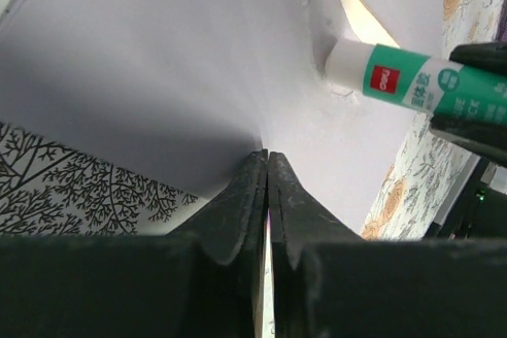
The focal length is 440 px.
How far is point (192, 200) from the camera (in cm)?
13.3
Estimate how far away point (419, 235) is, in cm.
38.7
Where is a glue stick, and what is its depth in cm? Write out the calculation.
Location: (411, 79)
Opposite edges: (437, 112), (450, 61)
Apparent span = sqrt((450 - 437)^2 + (112 - 61)^2) = 53 px
Actual span: about 1.7 cm
Depth = focal length * actual span / apparent span = 440 * 1.7 / 53 = 14.1 cm
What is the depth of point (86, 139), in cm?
9.9
